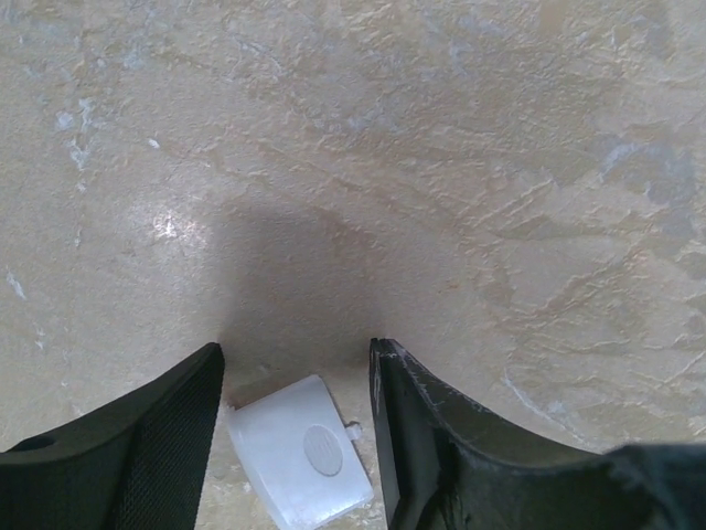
Input: What's the z-distance of the surface at x=381, y=248 from the camera?
[1] 15 centimeters [2] 27 centimeters
Output: 1
Input: What is the true 3D distance from the surface at x=634, y=322 to the surface at x=517, y=116?
[1] 8 centimeters [2] 14 centimeters
Output: 1
Input: What's the z-distance of the surface at x=517, y=116 from the camera?
[1] 29 centimeters [2] 14 centimeters
Output: 2
Input: How far away from the viewer does the surface at x=255, y=390 sit?
[1] 10 centimeters [2] 5 centimeters [3] 7 centimeters [4] 15 centimeters
Output: 4
